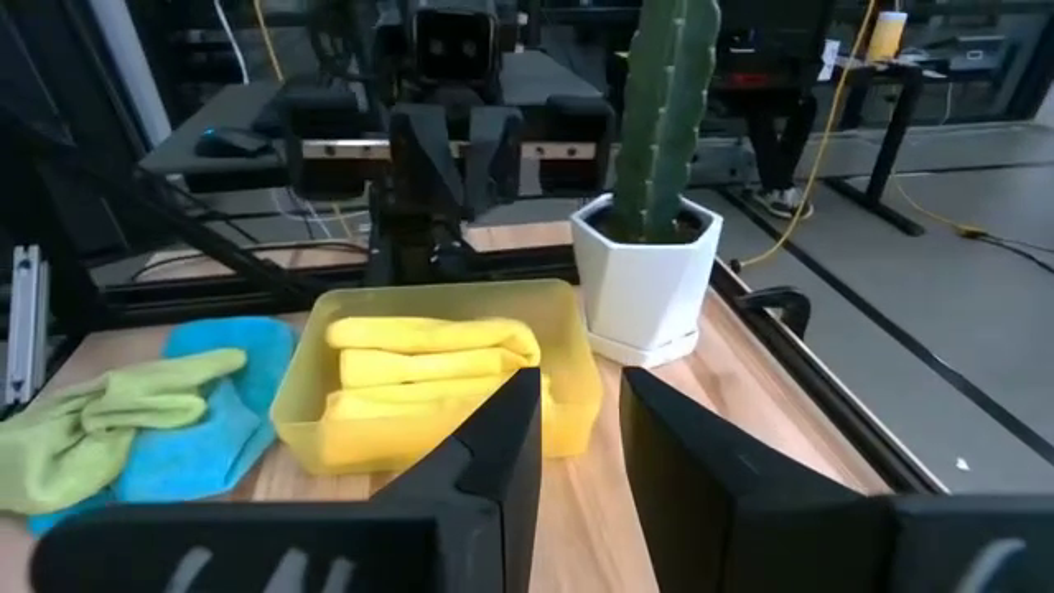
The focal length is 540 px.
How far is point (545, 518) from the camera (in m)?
0.40
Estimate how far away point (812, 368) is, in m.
0.53
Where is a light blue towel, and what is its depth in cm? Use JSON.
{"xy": [206, 412], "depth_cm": 45.3}
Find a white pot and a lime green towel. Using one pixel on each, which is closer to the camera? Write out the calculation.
White pot: at (646, 272), depth: about 48.9 cm
Lime green towel: at (99, 419), depth: about 41.6 cm
Depths: 41.6 < 48.9
Answer: lime green towel
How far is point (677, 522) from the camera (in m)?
0.07
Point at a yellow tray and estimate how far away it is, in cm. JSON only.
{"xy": [570, 338], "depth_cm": 52.1}
